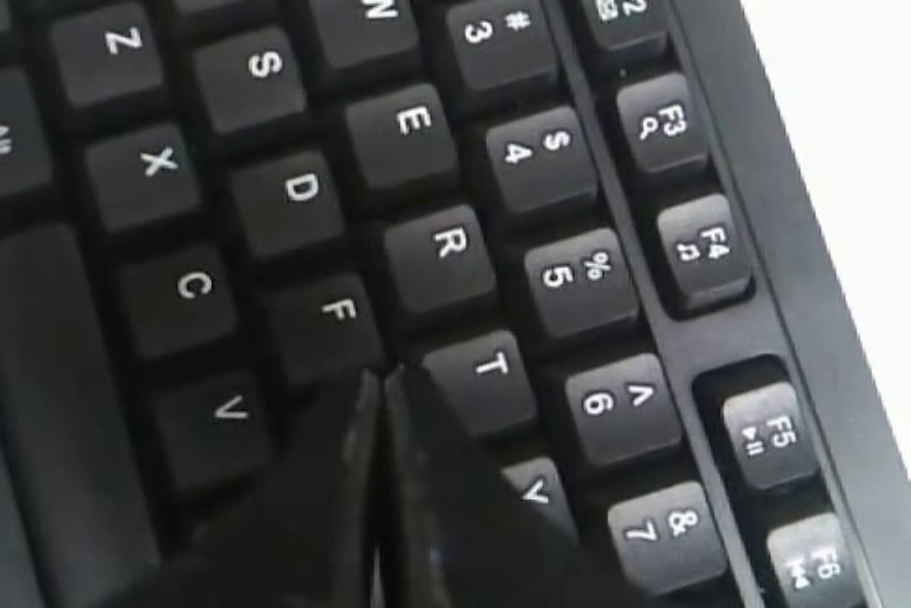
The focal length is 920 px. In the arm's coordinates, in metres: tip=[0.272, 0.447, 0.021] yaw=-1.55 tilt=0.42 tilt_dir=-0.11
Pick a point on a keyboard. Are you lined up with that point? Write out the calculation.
Keyboard: pixel (107, 58)
Going straight down, the gripper lands at: (373, 466)
Offset right in the picture ≈ -0.040 m
Offset up in the picture ≈ 0.058 m
Picture right, in the arm's axes = (cos(yaw), sin(yaw)) = (cos(-1.55), sin(-1.55)) = (0.021, -1.000)
Picture up, in the arm's axes = (-sin(yaw), cos(yaw)) = (1.000, 0.021)
Move = offset right × picture right + offset up × picture up = -0.040 × (0.021, -1.000) + 0.058 × (1.000, 0.021) = (0.057, 0.041) m
Target = tip + move = (0.272, 0.447) + (0.057, 0.041) = (0.329, 0.488) m
Length of the move = √(0.057² + 0.041²) = 0.070 m
Lined up (within 0.02 m)? 0.070 ≥ 0.02, so no
